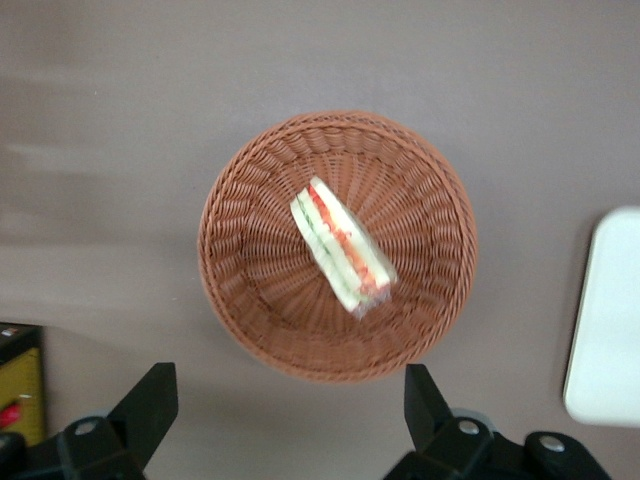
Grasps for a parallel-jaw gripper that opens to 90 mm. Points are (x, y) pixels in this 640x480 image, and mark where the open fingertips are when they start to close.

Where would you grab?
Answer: [[315, 284], [385, 237]]

